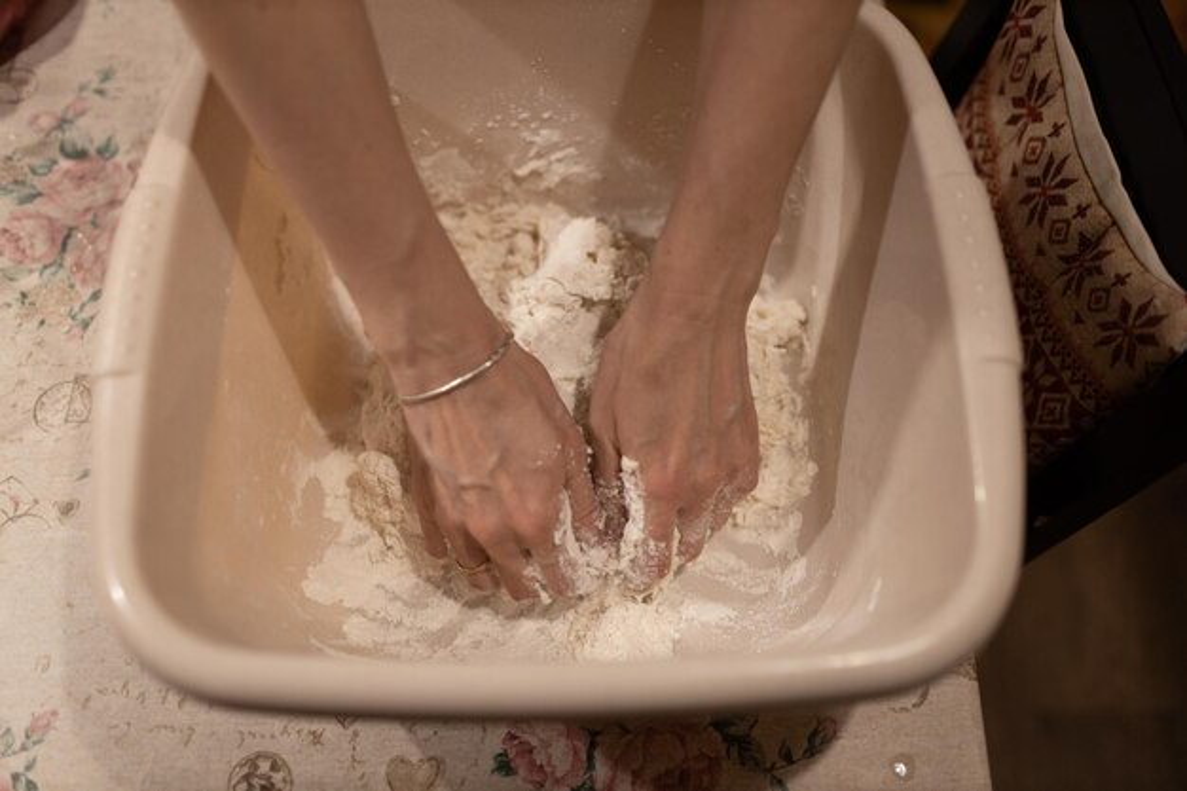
How long is the silver bracelet?
A: 95 millimetres
B: 62 millimetres
Answer:
B: 62 millimetres
